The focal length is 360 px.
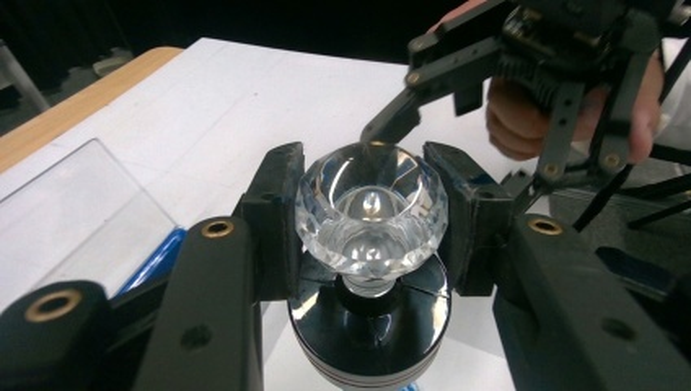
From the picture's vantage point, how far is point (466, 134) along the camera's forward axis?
373 mm

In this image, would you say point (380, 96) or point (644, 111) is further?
point (380, 96)

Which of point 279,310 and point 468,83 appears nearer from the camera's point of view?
point 468,83

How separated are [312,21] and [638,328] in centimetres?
85.4

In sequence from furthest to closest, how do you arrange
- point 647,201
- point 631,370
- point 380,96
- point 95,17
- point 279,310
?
1. point 95,17
2. point 647,201
3. point 380,96
4. point 279,310
5. point 631,370

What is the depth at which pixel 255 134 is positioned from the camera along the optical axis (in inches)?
14.90

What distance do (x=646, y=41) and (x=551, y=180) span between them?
7.7cm

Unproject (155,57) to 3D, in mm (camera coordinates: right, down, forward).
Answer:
(-296, -215, 545)

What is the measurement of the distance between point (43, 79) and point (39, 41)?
0.542 feet

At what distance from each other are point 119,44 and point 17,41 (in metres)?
0.545

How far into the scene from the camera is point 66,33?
5.665 ft

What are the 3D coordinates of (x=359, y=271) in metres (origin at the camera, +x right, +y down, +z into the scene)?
(0.003, 0.017, 0.080)

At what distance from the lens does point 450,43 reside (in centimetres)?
19.5

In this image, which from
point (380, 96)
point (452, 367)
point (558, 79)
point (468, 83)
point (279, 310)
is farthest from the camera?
point (380, 96)

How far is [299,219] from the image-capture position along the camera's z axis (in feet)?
0.287

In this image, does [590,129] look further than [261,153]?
No

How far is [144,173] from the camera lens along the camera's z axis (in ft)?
1.111

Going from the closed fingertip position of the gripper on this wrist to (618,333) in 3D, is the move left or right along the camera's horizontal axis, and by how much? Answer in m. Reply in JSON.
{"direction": "right", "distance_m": 0.036}

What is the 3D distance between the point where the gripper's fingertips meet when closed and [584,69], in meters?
0.126

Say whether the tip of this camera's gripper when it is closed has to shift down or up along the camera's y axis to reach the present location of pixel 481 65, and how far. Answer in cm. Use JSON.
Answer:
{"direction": "up", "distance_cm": 6.3}

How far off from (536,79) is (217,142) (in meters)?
0.302

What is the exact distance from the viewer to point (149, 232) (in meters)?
0.288

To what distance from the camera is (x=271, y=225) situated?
7.9cm

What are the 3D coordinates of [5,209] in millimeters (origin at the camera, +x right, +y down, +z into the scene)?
(-180, 7, 186)

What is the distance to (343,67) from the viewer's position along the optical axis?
0.479 meters

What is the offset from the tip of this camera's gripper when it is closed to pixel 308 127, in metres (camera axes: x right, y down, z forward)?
(-0.045, -0.069, 0.277)

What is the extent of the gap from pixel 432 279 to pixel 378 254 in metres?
0.036
